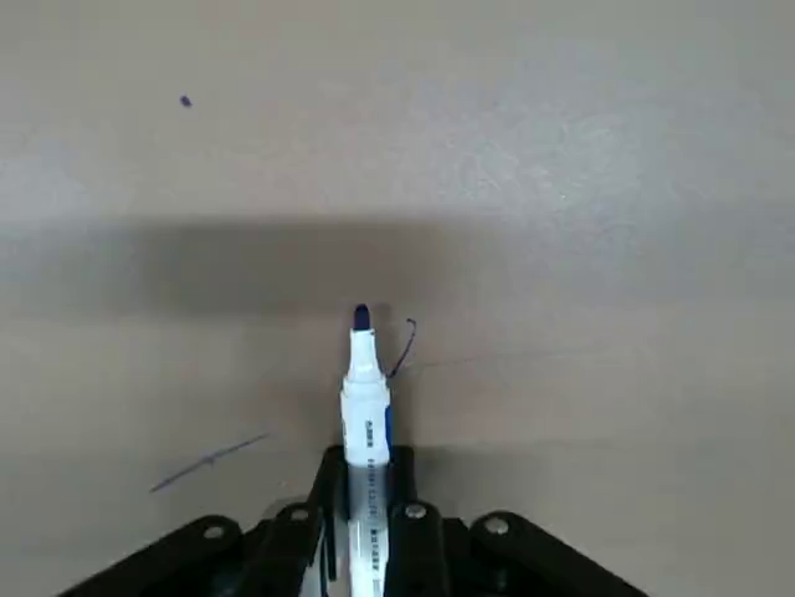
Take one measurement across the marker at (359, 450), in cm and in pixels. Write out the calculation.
Physical size ≈ 1.3 cm
Opposite edges: (344, 450), (389, 450)
Size in the image = 389 - 344 = 45 px
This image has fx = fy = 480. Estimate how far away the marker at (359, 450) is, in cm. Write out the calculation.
Depth = focal length × physical size / size in the image = 480 × 1.3 / 45 = 13.9 cm
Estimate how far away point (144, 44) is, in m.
0.138
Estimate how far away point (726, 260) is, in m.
0.144
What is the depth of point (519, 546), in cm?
9.5
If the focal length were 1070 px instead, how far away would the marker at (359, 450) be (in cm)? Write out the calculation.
Depth = focal length × physical size / size in the image = 1070 × 1.3 / 45 = 30.9 cm
